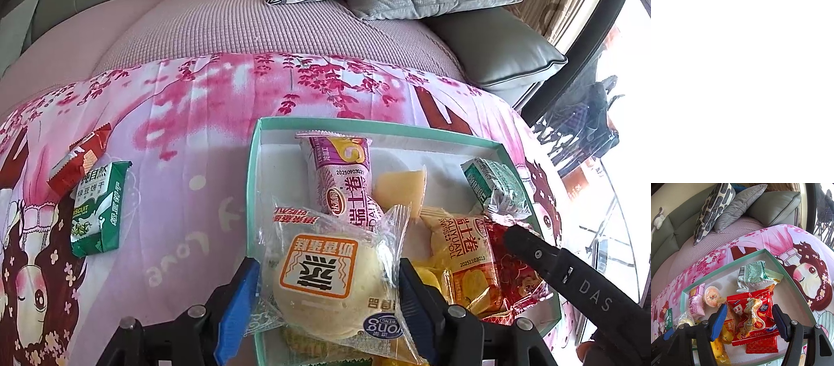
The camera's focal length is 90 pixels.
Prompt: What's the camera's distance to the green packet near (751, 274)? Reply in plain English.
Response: The green packet near (751, 274) sits about 157 mm away.

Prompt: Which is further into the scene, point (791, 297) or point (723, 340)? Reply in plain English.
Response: Point (791, 297) is deeper.

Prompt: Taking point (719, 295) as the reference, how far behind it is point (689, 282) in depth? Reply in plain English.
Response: Point (689, 282) is farther by 86 mm.

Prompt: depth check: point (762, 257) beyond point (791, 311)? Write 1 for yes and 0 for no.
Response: 1

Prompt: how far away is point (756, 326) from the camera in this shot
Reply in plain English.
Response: The depth is 94 mm.

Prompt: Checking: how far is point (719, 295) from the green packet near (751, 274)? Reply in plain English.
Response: My estimate is 97 mm.

